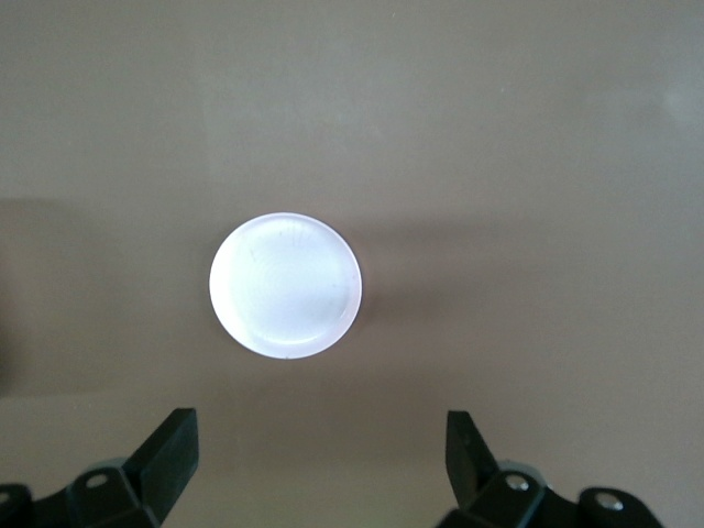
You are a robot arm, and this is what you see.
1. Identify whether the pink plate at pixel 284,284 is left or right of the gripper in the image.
Left
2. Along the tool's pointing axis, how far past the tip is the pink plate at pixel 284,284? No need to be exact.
About 37 cm
